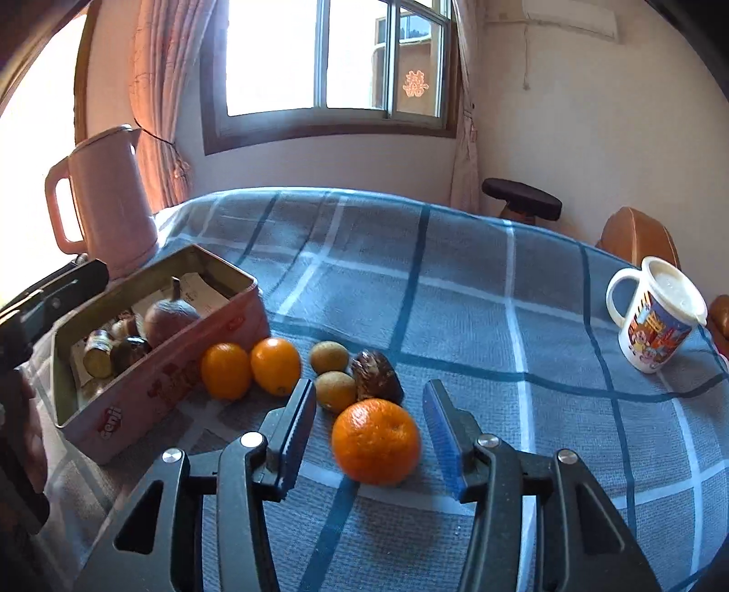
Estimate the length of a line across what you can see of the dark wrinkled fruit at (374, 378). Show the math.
Physical size ≈ 2.4 cm
Opposite edges: (356, 384), (396, 373)
Apparent size = √((396 − 356)² + (384 − 373)²) = 41 px
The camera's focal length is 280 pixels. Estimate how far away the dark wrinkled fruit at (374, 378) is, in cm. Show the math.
Depth = focal length × physical size ÷ apparent size = 280 × 2.4 ÷ 41 = 16.4 cm
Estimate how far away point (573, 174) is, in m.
1.504
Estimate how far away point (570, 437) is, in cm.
14.6
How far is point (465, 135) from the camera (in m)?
1.779
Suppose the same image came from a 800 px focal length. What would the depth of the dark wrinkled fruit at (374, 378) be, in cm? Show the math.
Depth = focal length × physical size ÷ apparent size = 800 × 2.4 ÷ 41 = 46.8 cm
